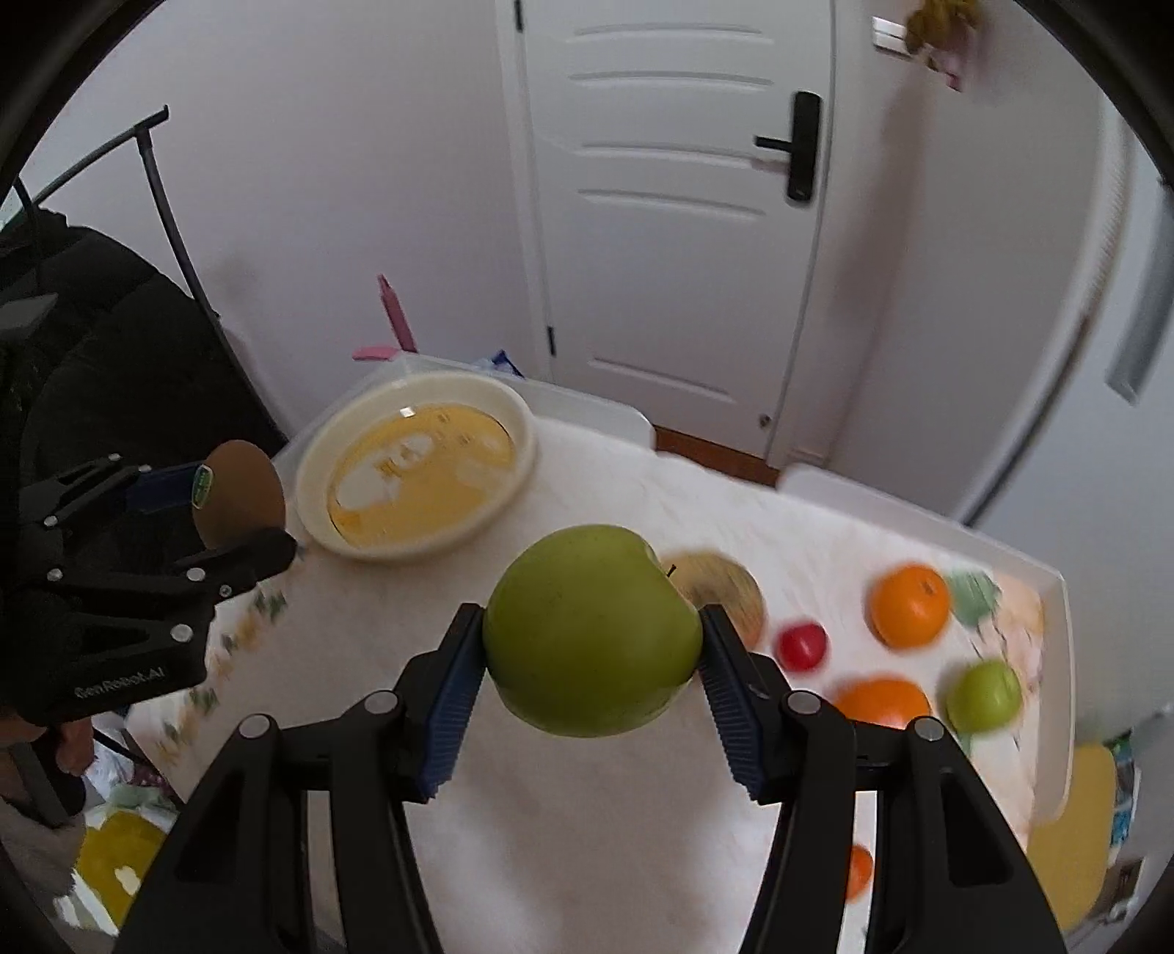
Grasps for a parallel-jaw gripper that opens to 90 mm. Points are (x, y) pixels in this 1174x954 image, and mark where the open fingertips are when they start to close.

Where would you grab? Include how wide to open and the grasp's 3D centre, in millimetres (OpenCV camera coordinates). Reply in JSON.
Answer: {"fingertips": [[868, 572], [936, 660]], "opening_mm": 79, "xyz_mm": [204, 75, 233]}

